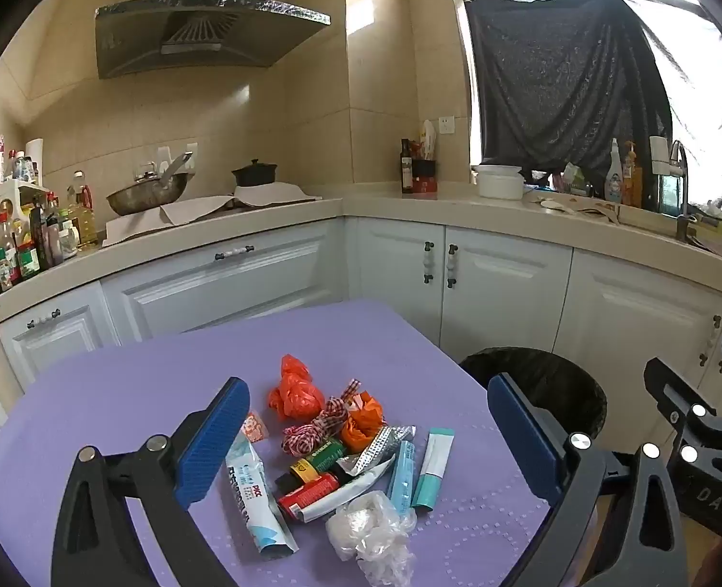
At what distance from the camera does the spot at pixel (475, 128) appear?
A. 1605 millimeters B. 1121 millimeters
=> B.
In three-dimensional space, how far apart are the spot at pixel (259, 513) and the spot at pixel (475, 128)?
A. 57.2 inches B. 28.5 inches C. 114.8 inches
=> A.
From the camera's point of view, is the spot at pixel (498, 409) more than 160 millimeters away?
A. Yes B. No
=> B.
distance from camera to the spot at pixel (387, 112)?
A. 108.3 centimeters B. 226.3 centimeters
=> A.
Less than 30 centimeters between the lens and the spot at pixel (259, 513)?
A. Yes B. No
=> A.
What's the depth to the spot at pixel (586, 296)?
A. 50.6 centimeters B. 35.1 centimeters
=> A.
